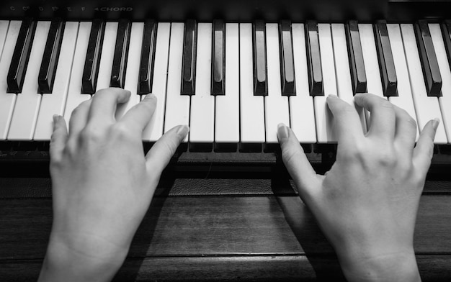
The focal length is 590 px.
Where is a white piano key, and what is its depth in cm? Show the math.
Position in the image: (202, 91)
Endpoints: (201, 142), (205, 23)
Size in pixels = √((205 - 201)² + (142 - 23)²) = 119 px
Physical size ≈ 11.2 cm
Depth = focal length · physical size / size in pixels = 590 · 11.2 / 119 = 55.5 cm
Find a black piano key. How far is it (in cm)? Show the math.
Position in the image: (428, 59)
Endpoints: (420, 20), (436, 96)
Size in pixels = √((436 - 420)² + (96 - 20)²) = 78 px
Physical size ≈ 7.5 cm
Depth = focal length · physical size / size in pixels = 590 · 7.5 / 78 = 56.7 cm
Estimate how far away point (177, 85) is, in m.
0.560
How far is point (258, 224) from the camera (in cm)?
52.7
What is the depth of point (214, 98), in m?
0.555
